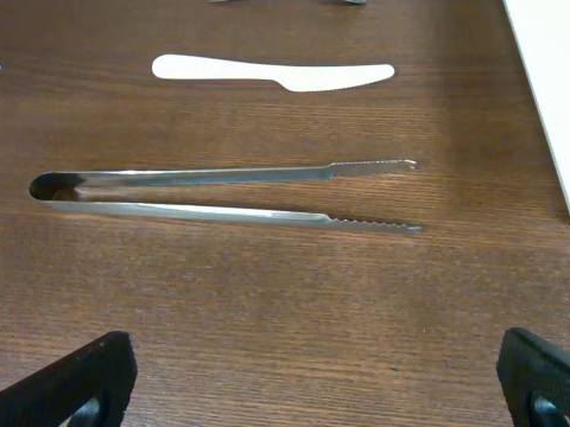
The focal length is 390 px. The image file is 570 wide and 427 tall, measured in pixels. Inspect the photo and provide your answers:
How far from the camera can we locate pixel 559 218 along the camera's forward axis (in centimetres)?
19.0

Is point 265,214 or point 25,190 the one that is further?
point 25,190

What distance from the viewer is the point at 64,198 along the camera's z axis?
0.26m

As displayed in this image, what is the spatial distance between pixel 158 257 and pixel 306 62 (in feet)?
0.55

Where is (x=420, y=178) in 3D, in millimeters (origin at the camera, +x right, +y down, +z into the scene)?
(78, -20, 216)

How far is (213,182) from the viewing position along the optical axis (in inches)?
9.52

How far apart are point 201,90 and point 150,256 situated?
0.410ft

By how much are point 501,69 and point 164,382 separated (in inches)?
10.73

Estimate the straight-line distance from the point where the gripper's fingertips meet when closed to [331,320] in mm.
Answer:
99

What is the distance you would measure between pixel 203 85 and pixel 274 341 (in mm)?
186

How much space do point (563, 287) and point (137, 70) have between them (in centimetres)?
31.2

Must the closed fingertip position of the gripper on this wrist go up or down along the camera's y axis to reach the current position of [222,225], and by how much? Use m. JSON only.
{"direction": "up", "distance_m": 0.027}

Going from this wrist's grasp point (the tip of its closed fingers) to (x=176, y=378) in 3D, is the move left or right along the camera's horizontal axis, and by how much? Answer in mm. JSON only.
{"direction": "left", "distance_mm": 60}

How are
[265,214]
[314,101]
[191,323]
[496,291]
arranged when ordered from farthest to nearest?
[314,101] > [265,214] > [191,323] > [496,291]

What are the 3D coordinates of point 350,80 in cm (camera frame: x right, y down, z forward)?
(4.5, -9.1, 25.9)

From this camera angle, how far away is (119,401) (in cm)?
9.2

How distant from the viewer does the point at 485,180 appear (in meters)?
0.21

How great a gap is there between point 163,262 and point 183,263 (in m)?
0.01

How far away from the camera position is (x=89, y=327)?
0.21 m

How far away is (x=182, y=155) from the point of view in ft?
0.84

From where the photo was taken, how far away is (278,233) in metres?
0.22

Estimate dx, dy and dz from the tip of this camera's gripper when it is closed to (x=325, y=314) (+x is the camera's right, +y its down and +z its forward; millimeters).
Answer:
(13, 17, 97)

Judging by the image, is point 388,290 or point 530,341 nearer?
point 530,341

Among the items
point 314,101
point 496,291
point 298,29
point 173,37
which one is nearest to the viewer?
point 496,291

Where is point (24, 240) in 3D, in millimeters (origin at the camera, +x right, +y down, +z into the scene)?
(-158, 16, 248)

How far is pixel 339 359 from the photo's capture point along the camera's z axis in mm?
182

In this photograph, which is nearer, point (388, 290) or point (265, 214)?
point (388, 290)
